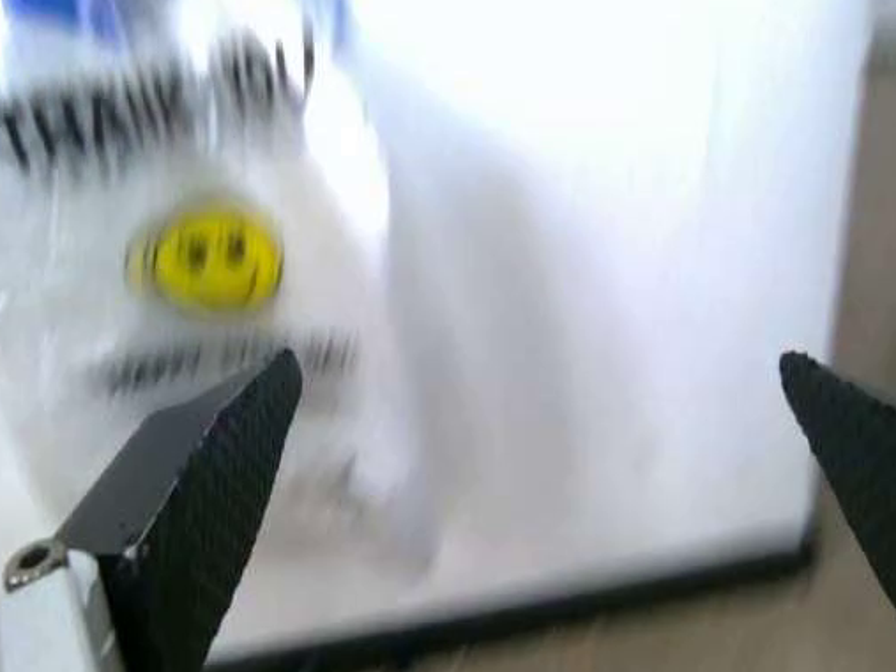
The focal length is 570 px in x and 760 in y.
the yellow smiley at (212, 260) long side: 11 cm
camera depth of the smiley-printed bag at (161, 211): 41 cm
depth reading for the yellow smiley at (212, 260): 42 cm
